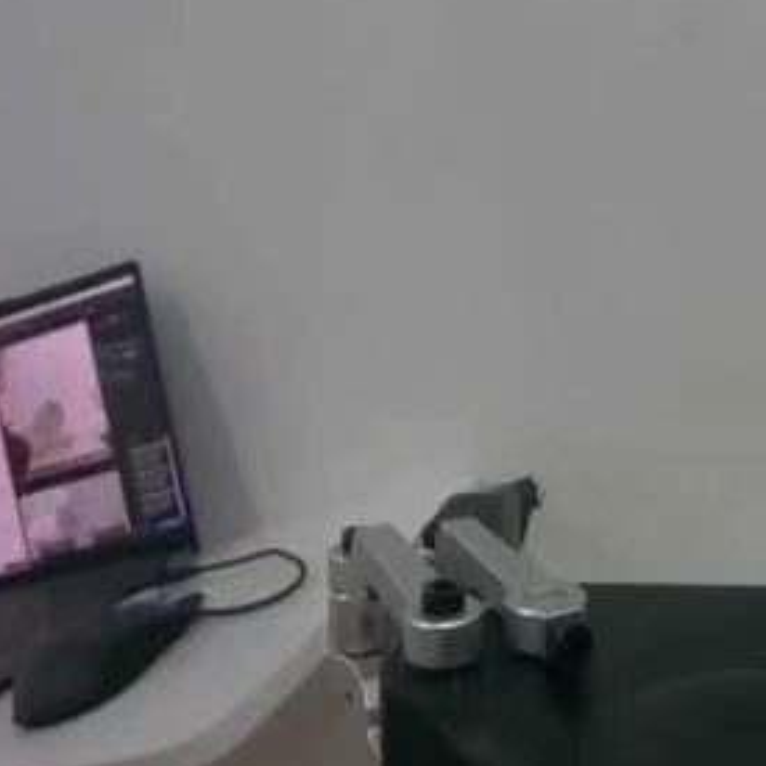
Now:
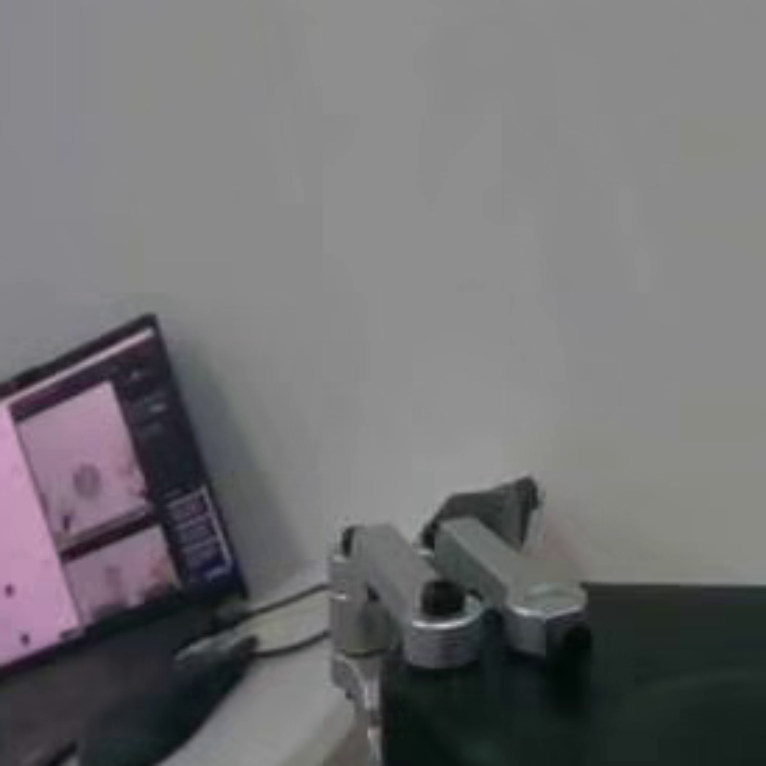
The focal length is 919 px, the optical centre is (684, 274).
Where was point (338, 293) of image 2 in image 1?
[322, 263]
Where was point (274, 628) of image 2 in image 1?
[222, 586]
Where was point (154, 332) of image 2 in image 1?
[135, 279]
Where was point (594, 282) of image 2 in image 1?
[576, 284]
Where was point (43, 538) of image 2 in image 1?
[0, 469]
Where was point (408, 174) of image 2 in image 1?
[405, 155]
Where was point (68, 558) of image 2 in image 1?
[22, 492]
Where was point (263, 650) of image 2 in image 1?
[208, 608]
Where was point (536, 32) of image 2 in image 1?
[548, 32]
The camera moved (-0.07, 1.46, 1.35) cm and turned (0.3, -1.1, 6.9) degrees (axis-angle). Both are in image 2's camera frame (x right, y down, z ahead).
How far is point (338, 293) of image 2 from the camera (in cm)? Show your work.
Match in image 1: (322, 263)
Lens distortion: small
Without the rotation = (322, 263) rotated by (-0.3, 1.1, -6.9) degrees = (344, 310)
Parallax in y = 310 - 293 = 17 px
Pixels from centre = 310 - 274 = 36 px
Depth = (focal length * move down - pixels from centre * move ahead) / parallax = (919 * 1.46 - 36 * 1.35) / 17 = (1341.74 - 48.6) / 17 = 1293.14 / 17 = 76.1 cm
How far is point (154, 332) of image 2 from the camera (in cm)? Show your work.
Match in image 1: (135, 279)
Lens distortion: small
Without the rotation = (135, 279) rotated by (-0.3, 1.1, -6.9) degrees = (163, 348)
Parallax in y = 348 - 332 = 16 px
Pixels from centre = 348 - 274 = 74 px
Depth = (focal length * move down - pixels from centre * move ahead) / parallax = (919 * 1.46 - 74 * 1.35) / 16 = (1341.74 - 99.9) / 16 = 1241.84 / 16 = 77.6 cm
